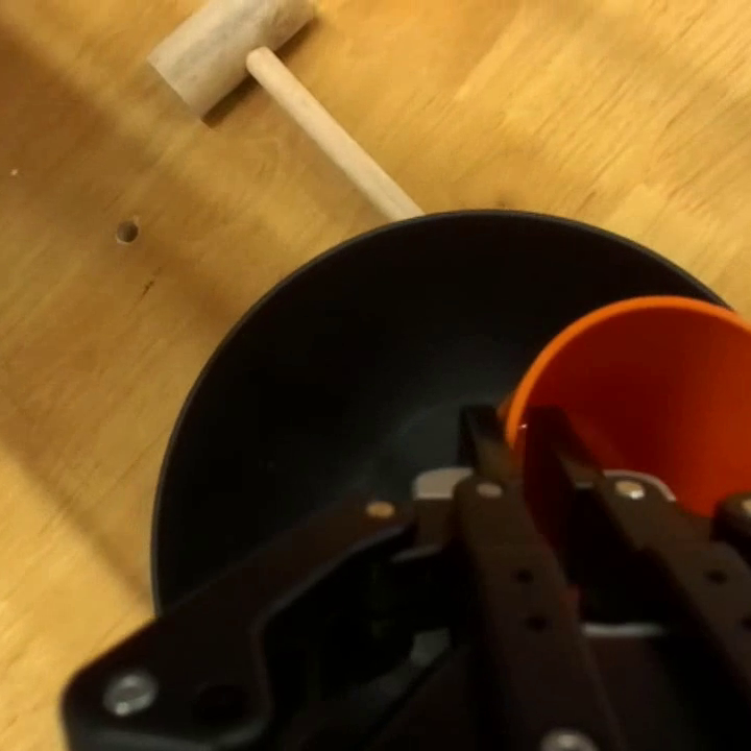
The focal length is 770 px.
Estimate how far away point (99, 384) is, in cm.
29.8
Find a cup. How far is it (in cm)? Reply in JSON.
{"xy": [715, 391], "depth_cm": 18.4}
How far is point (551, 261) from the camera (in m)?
0.21
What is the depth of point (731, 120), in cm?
26.2
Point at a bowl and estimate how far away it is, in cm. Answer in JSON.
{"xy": [323, 387], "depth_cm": 24.4}
